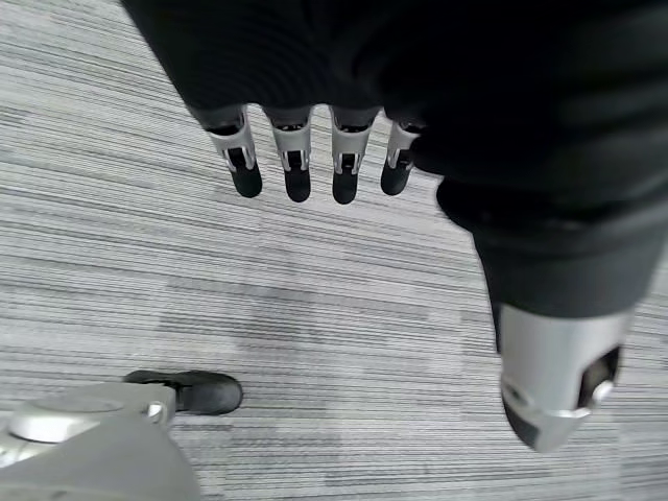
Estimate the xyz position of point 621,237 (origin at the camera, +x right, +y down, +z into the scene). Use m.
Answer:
(0.037, -0.004, 0.043)

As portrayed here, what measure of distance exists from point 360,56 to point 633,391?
48.52 inches

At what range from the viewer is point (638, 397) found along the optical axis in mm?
920

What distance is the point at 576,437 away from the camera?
0.822 meters

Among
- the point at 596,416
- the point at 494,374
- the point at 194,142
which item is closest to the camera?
the point at 194,142

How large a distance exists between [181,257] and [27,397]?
1.004 ft

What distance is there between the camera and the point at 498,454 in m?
0.739

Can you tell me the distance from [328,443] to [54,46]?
2.957 ft

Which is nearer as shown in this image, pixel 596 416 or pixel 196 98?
pixel 196 98

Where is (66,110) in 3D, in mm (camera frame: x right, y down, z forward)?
(-500, -286, 586)

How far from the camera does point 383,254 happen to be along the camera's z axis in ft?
2.382

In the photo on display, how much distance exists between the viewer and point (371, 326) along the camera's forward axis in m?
0.688

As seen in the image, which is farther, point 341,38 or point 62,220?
point 62,220

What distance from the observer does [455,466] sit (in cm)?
70.0

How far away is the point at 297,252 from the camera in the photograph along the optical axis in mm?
666

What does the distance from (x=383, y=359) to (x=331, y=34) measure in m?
0.670

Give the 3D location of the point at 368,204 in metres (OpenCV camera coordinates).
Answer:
(0.058, -0.146, 0.735)

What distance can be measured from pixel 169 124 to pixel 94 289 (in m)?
0.334

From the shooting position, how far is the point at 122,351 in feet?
1.796

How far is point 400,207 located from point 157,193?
500 mm

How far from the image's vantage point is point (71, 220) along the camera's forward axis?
559mm

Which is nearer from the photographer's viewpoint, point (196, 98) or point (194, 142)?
point (196, 98)

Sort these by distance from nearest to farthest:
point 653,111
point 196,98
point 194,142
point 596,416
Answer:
point 653,111 < point 196,98 < point 194,142 < point 596,416
